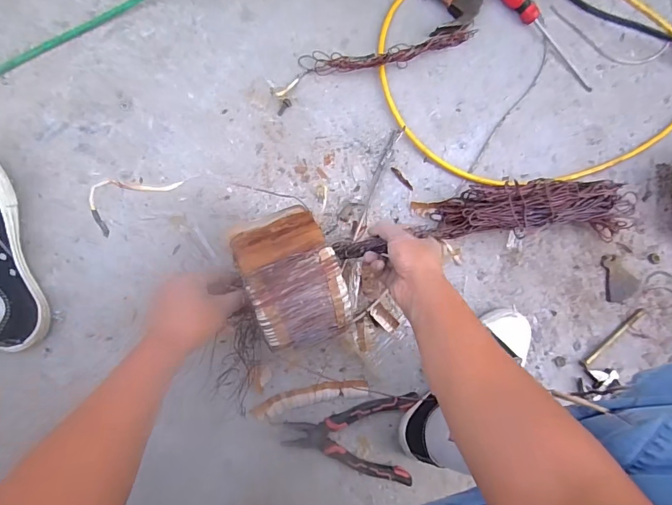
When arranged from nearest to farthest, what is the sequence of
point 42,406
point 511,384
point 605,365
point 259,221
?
point 511,384 < point 259,221 < point 42,406 < point 605,365

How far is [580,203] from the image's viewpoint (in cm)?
61.1

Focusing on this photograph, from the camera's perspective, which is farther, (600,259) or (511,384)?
(600,259)

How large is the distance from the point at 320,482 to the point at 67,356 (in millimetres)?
363

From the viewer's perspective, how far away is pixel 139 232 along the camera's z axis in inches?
21.73

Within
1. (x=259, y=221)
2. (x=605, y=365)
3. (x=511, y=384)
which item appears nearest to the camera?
(x=511, y=384)

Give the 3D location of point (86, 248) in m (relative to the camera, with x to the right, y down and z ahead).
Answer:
(-0.323, -0.005, 0.539)

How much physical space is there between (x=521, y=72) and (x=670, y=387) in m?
0.49

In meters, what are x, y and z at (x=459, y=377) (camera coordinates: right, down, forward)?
(0.105, 0.106, 0.356)

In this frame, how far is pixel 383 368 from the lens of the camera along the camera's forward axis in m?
0.60

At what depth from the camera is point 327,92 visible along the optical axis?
0.61 m

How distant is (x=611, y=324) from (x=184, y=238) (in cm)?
66.1

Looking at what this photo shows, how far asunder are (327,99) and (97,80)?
0.31m

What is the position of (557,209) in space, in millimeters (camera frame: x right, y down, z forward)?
(314, -60, 598)

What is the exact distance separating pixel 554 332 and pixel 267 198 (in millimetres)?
488

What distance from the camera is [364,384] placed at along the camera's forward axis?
0.59 meters

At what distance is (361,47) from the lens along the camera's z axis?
0.62m

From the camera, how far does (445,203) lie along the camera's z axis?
614mm

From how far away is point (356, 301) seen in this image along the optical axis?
1.965 feet

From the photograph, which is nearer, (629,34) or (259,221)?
(259,221)

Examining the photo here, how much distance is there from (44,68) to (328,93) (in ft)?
1.22

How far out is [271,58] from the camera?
1.963 ft

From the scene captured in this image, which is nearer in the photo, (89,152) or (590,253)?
(89,152)
